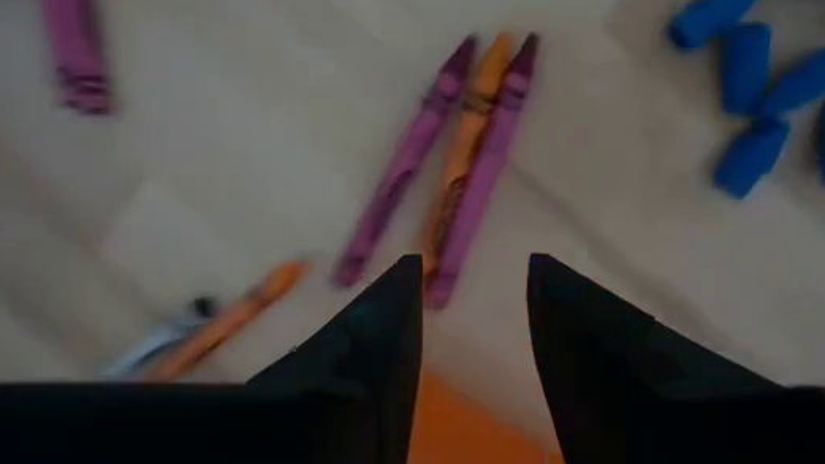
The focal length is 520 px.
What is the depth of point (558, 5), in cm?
15.1
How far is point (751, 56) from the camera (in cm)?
13.8
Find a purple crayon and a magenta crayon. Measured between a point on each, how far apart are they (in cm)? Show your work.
Purple crayon: pixel (448, 86), depth ~ 15.7 cm
Magenta crayon: pixel (68, 22), depth ~ 17.2 cm
Difference in the image plane ~ 13.0 cm
Depth difference = 17.2 - 15.7 = 1.5 cm
Distance = sqrt(difference in the image plane**2 + depth difference**2) = sqrt(13.0**2 + 1.5**2) = 13.1 cm
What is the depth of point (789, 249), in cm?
15.4
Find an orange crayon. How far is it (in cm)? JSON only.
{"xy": [480, 95], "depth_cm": 15.5}
